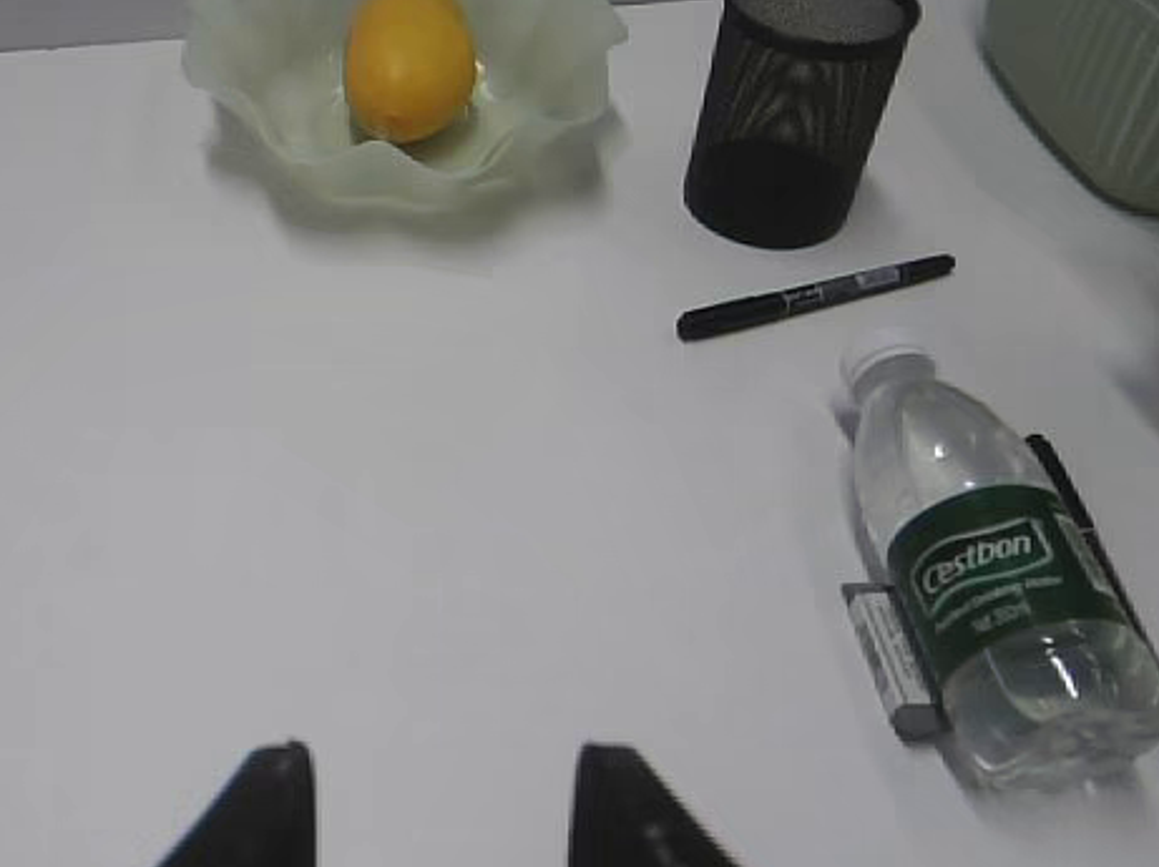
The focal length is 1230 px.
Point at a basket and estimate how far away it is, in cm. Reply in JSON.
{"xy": [1097, 26], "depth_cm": 57.8}
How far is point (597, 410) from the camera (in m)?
0.49
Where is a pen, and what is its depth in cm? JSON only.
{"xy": [755, 310], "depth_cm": 52.7}
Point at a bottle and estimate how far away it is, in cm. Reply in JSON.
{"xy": [1042, 662], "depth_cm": 36.0}
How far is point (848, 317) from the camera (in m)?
0.54
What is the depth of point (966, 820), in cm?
38.1
